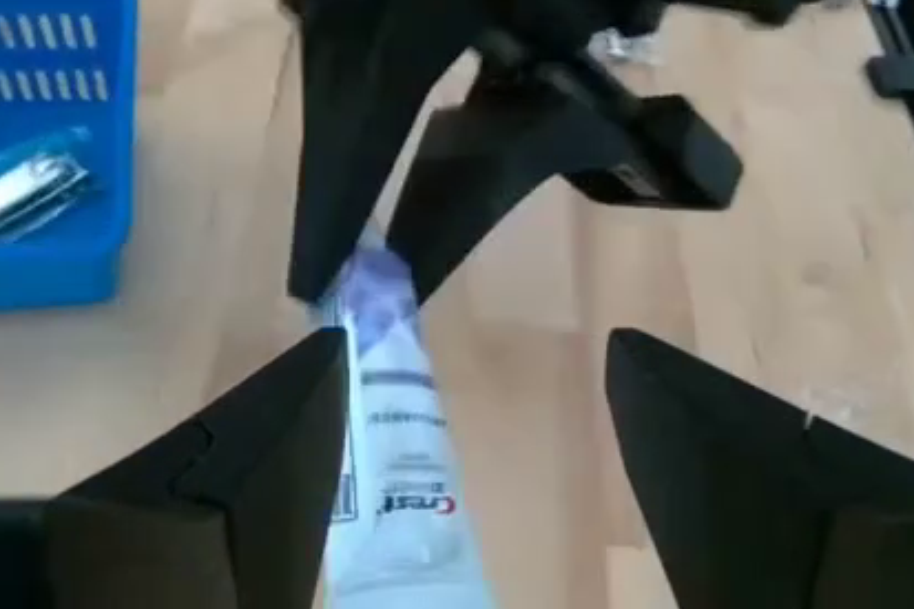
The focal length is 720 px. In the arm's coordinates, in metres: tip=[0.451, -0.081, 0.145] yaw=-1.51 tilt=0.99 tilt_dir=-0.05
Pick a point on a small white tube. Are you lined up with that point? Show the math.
Small white tube: at (403, 568)
Going straight down, the gripper lands at: (436, 450)
Error right in the picture ≈ -0.006 m
Error up in the picture ≈ -0.022 m
Picture right, in the arm's axes = (cos(yaw), sin(yaw)) = (cos(-1.51), sin(-1.51)) = (0.061, -0.998)
Picture up, in the arm's axes = (-sin(yaw), cos(yaw)) = (0.998, 0.061)
Move = error right × picture right + error up × picture up = -0.006 × (0.061, -0.998) + (-0.022) × (0.998, 0.061) = (-0.022, 0.005) m
New position = tip + move = (0.451, -0.081) + (-0.022, 0.005) = (0.429, -0.076) m
Distance to move = √((-0.022)² + 0.005²) = 0.023 m
Lined up (within 0.02 m)? 0.023 ≥ 0.02, so no
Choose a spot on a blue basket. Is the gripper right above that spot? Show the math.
Blue basket: at (9, 49)
Going straight down, the gripper lands at: (436, 450)
Error right in the picture ≈ -0.148 m
Error up in the picture ≈ 0.165 m
Picture right, in the arm's axes = (cos(yaw), sin(yaw)) = (cos(-1.51), sin(-1.51)) = (0.061, -0.998)
Picture up, in the arm's axes = (-sin(yaw), cos(yaw)) = (0.998, 0.061)
Move = error right × picture right + error up × picture up = -0.148 × (0.061, -0.998) + 0.165 × (0.998, 0.061) = (0.156, 0.158) m
New position = tip + move = (0.451, -0.081) + (0.156, 0.158) = (0.607, 0.077) m
Distance to move = √(0.156² + 0.158²) = 0.222 m
Lined up (within 0.02 m)? 0.222 ≥ 0.02, so no
